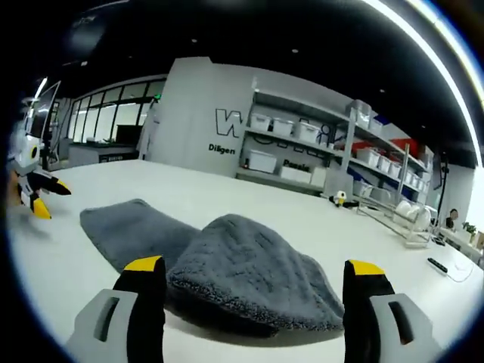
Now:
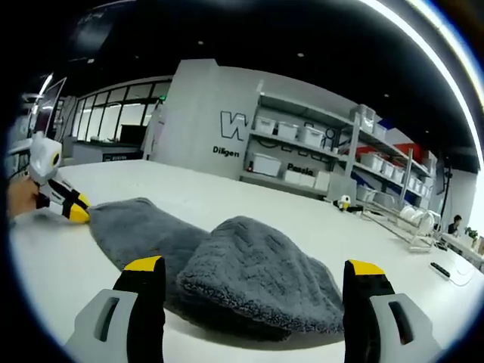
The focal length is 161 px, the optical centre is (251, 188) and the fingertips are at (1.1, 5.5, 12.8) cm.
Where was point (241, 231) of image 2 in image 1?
[231, 228]
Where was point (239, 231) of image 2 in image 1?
[229, 229]
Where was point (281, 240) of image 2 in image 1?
[272, 238]
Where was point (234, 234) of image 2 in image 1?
[224, 232]
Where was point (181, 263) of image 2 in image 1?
[172, 261]
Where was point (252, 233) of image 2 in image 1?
[241, 231]
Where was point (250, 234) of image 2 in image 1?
[240, 232]
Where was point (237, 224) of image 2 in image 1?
[227, 222]
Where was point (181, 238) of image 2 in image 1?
[175, 237]
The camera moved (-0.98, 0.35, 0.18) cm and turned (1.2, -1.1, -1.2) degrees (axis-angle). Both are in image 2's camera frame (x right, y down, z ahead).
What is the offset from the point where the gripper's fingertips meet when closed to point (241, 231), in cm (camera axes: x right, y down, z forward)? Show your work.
Match in image 1: (231, 228)
Lens distortion: small
Without the rotation = (231, 228) rotated by (-1.2, 1.1, 1.2) degrees = (233, 231)
Parallax in x = 233 − 241 = -8 px, too small to triangulate
Estimated depth ≈ 21.2 cm
Right of the camera = (x − centre x) × depth ÷ focal length = (241 − 251) × 21.2 ÷ 161 = -1.3 cm
Down from the camera = (y − centre y) × depth ÷ focal length = (231 − 188) × 21.2 ÷ 161 = 5.7 cm
Offset = (right, down, depth) − fingertips = (-1.3, 5.7, 21.2) − (1.1, 5.5, 12.8) = (-2.4, 0.2, 8.4) cm
Would closing now pinch that exact spot? no
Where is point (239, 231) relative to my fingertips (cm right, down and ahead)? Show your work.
Match in image 1: (229, 229)
Lens distortion: small
Without the rotation = (229, 229) rotated by (-1.2, 1.1, 1.2) degrees = (231, 232)
Parallax in x = 231 − 239 = -8 px, too small to triangulate
Estimated depth ≈ 21.0 cm
Right of the camera ≈ -1.6 cm
Down from the camera ≈ 5.8 cm
Offset = (right, down, depth) − fingertips = (-1.6, 5.8, 21.0) − (1.1, 5.5, 12.8) = (-2.7, 0.3, 8.2) cm
Would closing now pinch that exact spot? no
